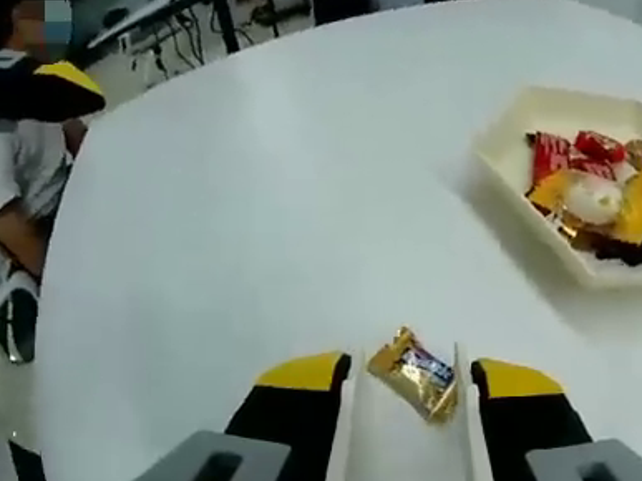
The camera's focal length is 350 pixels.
(1) need distance the small gold-wrapped candy at (413, 377) to the white table at (269, 201)
[inches] Format: JSON
Solution: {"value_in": 6.2}
(2) Say the depth of the white table at (269, 201). [inches] Format: JSON
Solution: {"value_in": 9.9}
(3) The spot at pixel (483, 456) or the small gold-wrapped candy at (413, 377): which one is farther away from the camera? Format: JSON
Solution: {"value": "small gold-wrapped candy at (413, 377)"}
(4) Is the spot at pixel (309, 370) or is the spot at pixel (229, 34) the farther one from the camera? Format: JSON
Solution: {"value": "spot at pixel (229, 34)"}
(5) depth from camera for the spot at pixel (201, 158)
[inches] Format: JSON
Solution: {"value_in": 12.5}
(6) What's the distance to the spot at pixel (329, 121) from the camera position in inches? Format: JSON
Solution: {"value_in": 12.3}
(7) Between the spot at pixel (201, 158) and the spot at pixel (329, 121), how far is it in inches? Format: JSON
Solution: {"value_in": 5.0}
(8) Compute the depth of the spot at pixel (390, 274) in camera coordinates. [inches] Format: JSON
Solution: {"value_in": 7.5}
